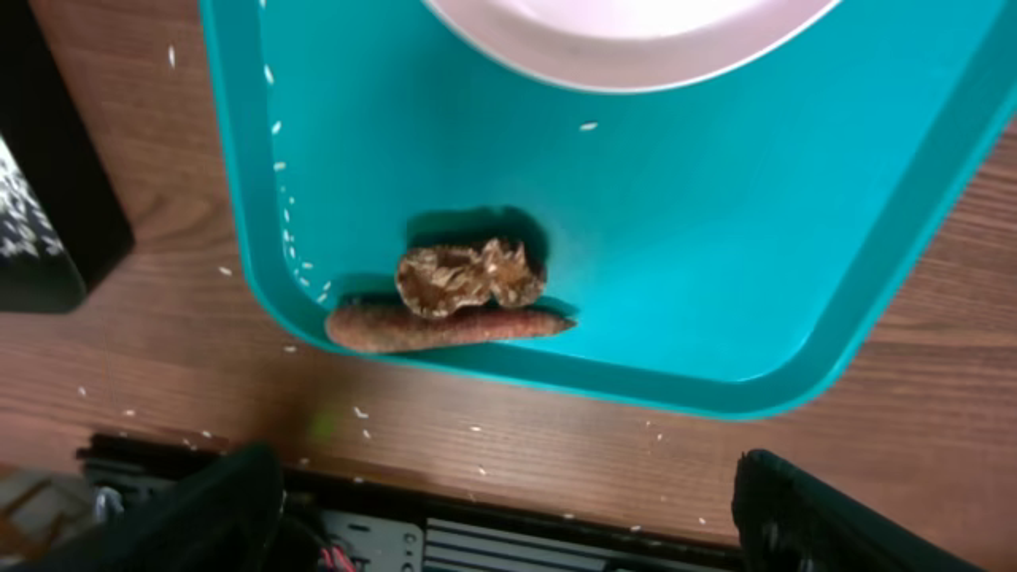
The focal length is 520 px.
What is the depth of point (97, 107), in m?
0.239
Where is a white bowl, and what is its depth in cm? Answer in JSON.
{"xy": [615, 46], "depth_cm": 19.2}
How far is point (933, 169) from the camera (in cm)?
20.4
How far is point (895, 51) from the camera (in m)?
0.190
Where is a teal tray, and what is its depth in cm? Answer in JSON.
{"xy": [733, 215], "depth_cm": 23.1}
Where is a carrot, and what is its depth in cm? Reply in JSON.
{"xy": [375, 328], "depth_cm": 26.1}
